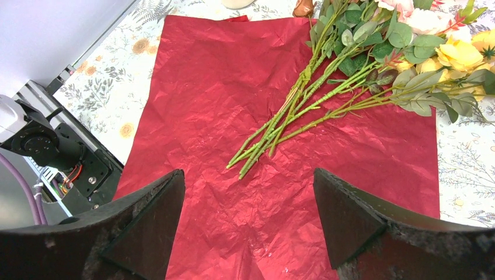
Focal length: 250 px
- Using clock directions with 12 straight ahead, is the big yellow rose at pixel <459, 55> nearer 3 o'clock or 9 o'clock for someone in front of the camera facing it?
= 9 o'clock
- Moving sideways, through which edge could the big yellow rose at pixel <459, 55> leave the frame after the shorter trip: right or left?
= right
